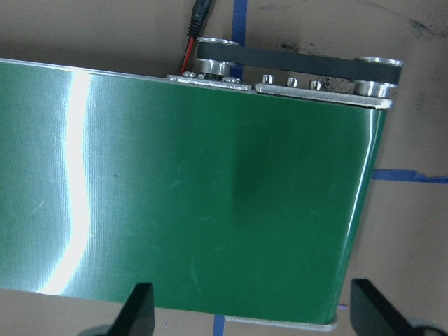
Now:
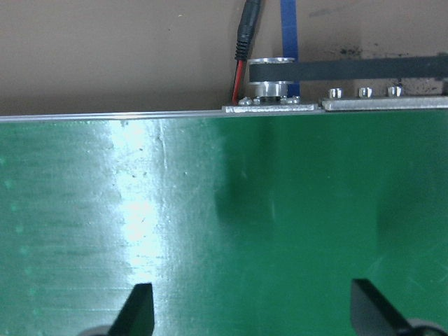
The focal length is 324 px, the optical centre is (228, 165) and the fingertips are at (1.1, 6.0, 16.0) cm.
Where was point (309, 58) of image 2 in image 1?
[254, 47]
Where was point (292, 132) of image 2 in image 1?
[226, 107]
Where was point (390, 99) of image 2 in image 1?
[310, 90]
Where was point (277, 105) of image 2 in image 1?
[217, 81]
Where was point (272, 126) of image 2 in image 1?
[210, 99]
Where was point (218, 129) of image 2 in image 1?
[162, 95]
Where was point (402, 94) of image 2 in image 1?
[321, 88]
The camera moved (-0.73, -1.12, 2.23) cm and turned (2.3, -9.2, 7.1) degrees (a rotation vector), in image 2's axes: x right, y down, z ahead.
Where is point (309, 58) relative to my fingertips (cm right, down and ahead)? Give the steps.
In image 1: (254, 47)
Lens distortion: small
With the camera's turn undone = (254, 47) rotated by (-2.3, 9.2, -7.1) degrees = (292, 54)
Shift in x = 292 − 309 = -17 px
Pixels from centre = 292 − 228 = 64 px
Depth = (focal length × move right − pixels from centre × move ahead) ÷ shift = (324 × (-0.73) − 64 × 2.23) ÷ (-17) = (-236.52 − 142.72) ÷ (-17) = -379.24 ÷ (-17) = 22.3 cm
Right of the camera = (x − centre x) × depth ÷ focal length = (309 − 228) × 22.3 ÷ 324 = 5.6 cm
Down from the camera = (y − centre y) × depth ÷ focal length = (58 − 165) × 22.3 ÷ 324 = -7.4 cm
Offset = (right, down, depth) − fingertips = (5.6, -7.4, 22.3) − (1.1, 6.0, 16.0) = (4.5, -13.4, 6.3) cm
Would closing now pinch that exact spot? no
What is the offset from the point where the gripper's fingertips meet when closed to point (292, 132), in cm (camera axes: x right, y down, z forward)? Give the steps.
In image 1: (226, 107)
Lens distortion: small
With the camera's turn undone = (226, 107) rotated by (-2.3, 9.2, -7.1) degrees = (272, 117)
Shift in x = 272 − 292 = -20 px
Pixels from centre = 272 − 228 = 44 px
Depth = (focal length × move right − pixels from centre × move ahead) ÷ shift = (324 × (-0.73) − 44 × 2.23) ÷ (-20) = (-236.52 − 98.12) ÷ (-20) = -334.64 ÷ (-20) = 16.7 cm
Right of the camera = (x − centre x) × depth ÷ focal length = (292 − 228) × 16.7 ÷ 324 = 3.3 cm
Down from the camera = (y − centre y) × depth ÷ focal length = (132 − 165) × 16.7 ÷ 324 = -1.7 cm
Offset = (right, down, depth) − fingertips = (3.3, -1.7, 16.7) − (1.1, 6.0, 16.0) = (2.2, -7.7, 0.7) cm
Would closing now pinch that exact spot? no
